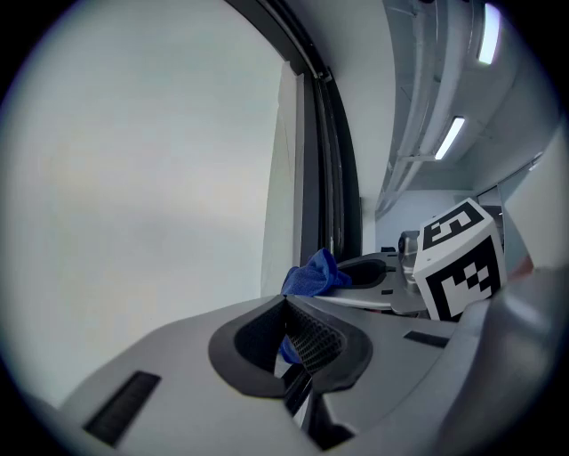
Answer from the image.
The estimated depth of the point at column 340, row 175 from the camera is 241 millimetres.
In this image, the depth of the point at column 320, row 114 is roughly 257 millimetres.
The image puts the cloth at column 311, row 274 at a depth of 150 millimetres.
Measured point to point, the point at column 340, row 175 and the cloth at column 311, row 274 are 198 millimetres apart.
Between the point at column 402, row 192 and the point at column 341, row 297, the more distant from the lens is the point at column 402, row 192.
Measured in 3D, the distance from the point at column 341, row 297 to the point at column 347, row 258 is 134 millimetres.
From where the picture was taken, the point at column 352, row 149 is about 257 millimetres away.
